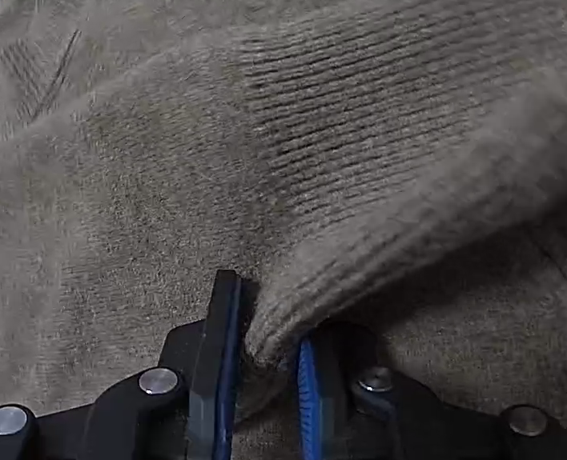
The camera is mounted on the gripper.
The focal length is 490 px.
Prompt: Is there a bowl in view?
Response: No, there's no bowl.

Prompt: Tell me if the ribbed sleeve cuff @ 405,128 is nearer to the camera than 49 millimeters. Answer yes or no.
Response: no

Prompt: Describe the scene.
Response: Grey-brown knit fabric fills the view, with a smooth area and a ribbed section toward the upper right. At the bottom, two black gripper jaws with blue inner pads sit on either side of a raised fold of the fabric.

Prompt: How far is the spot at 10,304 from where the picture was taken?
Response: Close to 152 millimeters.

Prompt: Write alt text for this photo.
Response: A black gripper with blue pads closes around a fold of grey-brown ribbed knit fabric.

